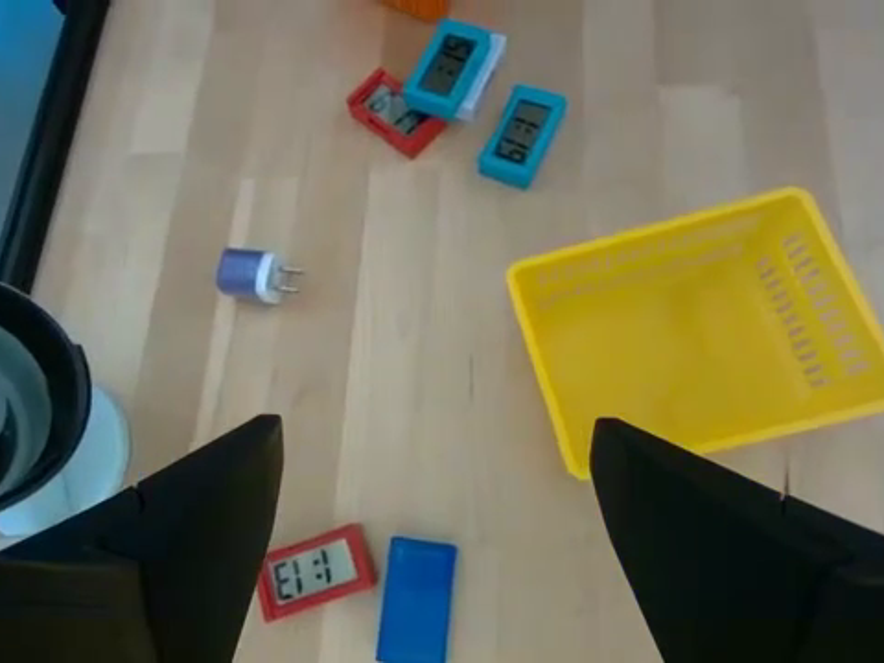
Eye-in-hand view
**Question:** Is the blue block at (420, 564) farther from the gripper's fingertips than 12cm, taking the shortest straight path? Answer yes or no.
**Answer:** yes

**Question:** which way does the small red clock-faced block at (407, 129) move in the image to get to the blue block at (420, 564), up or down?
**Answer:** down

